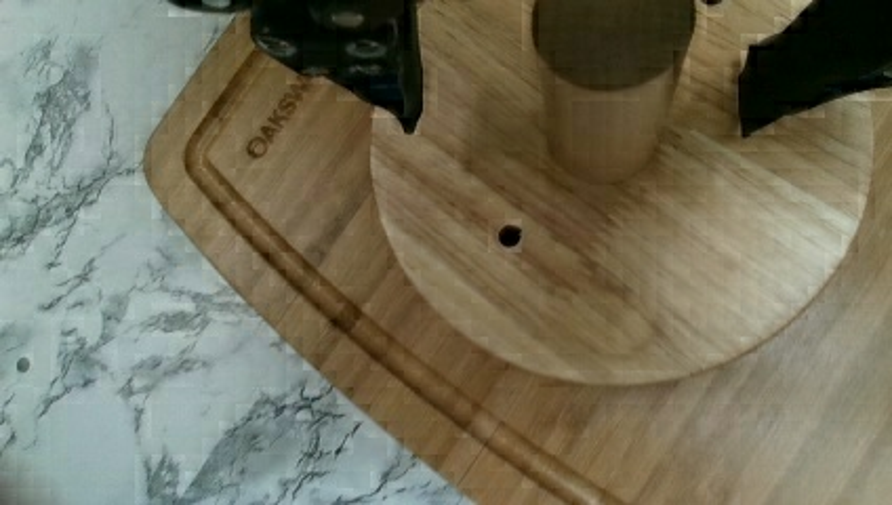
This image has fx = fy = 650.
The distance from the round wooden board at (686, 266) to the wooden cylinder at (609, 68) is 7.5 cm.
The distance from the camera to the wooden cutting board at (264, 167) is 23.5 cm.
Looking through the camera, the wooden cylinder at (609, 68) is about 12.5 cm away.
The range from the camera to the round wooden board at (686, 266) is 17.9 cm.
